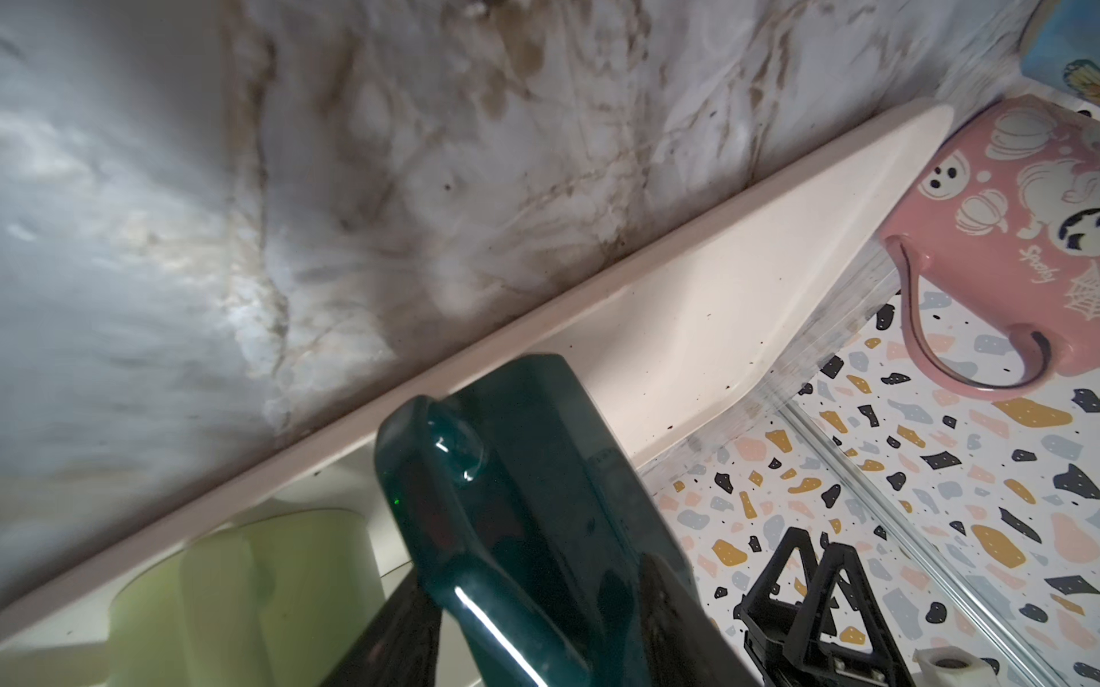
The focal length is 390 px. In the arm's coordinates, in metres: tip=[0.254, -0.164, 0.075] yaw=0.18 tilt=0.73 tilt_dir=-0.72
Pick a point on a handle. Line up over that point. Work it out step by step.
Handle: pixel (926, 359)
Spot straight below the gripper: (438, 365)
Error right in the picture ~ 0.237 m
Error up in the picture ~ -0.072 m
Picture right, in the arm's axes = (cos(yaw), sin(yaw)) = (cos(0.18), sin(0.18)) = (0.984, 0.179)
Picture up, in the arm's axes = (-sin(yaw), cos(yaw)) = (-0.179, 0.984)
Move = error right * picture right + error up * picture up = 0.237 * (0.984, 0.179) + (-0.072) * (-0.179, 0.984) = (0.246, -0.028) m
Goal = tip + move = (0.254, -0.164) + (0.246, -0.028) = (0.500, -0.192) m
Distance to move = sqrt(0.246**2 + (-0.028)**2) = 0.248 m
Already lined up (within 0.02 m)? 0.248 >= 0.02, so no
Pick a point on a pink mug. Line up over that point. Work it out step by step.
Pink mug: pixel (991, 227)
Spot straight below the gripper: (438, 365)
Error right in the picture ~ 0.273 m
Error up in the picture ~ -0.025 m, ignoring height (the point only appears above the landing spot because of the viewpoint)
Picture right, in the arm's axes = (cos(yaw), sin(yaw)) = (cos(0.18), sin(0.18)) = (0.984, 0.179)
Picture up, in the arm's axes = (-sin(yaw), cos(yaw)) = (-0.179, 0.984)
Move = error right * picture right + error up * picture up = 0.273 * (0.984, 0.179) + (-0.025) * (-0.179, 0.984) = (0.273, 0.024) m
Goal = tip + move = (0.254, -0.164) + (0.273, 0.024) = (0.527, -0.140) m
Distance to move = sqrt(0.273**2 + 0.024**2) = 0.274 m
Already lined up (within 0.02 m)? 0.274 >= 0.02, so no
